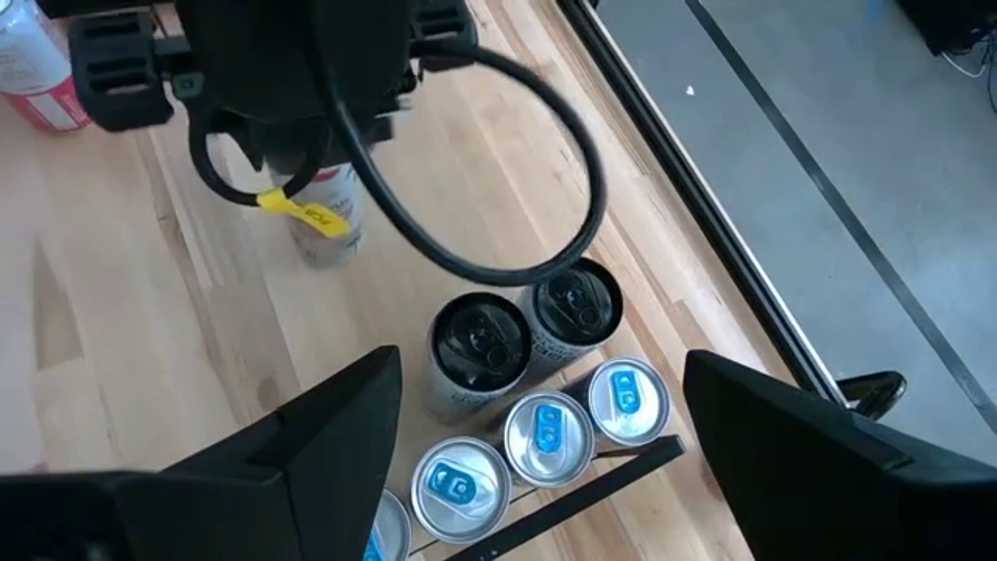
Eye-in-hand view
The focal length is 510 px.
**If the jaws kept going straight ahead, would they pass within 30mm of the black-topped can @ (479, 332)? Answer yes or no.**
no

**If the jaws kept going straight ahead, would they pass within 50mm of the lid @ (549, 438)? Answer yes or no.**
no

**How far forward is the lid @ (549, 438), measured from the fingertips along where the gripper points in millimeters? Tell me briefly.**
Something like 134mm.

